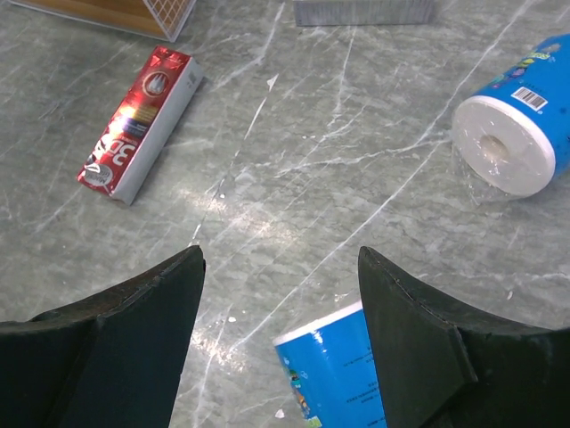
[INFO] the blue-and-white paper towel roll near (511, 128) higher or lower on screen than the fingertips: Higher.
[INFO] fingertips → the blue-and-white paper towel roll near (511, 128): 257 millimetres.
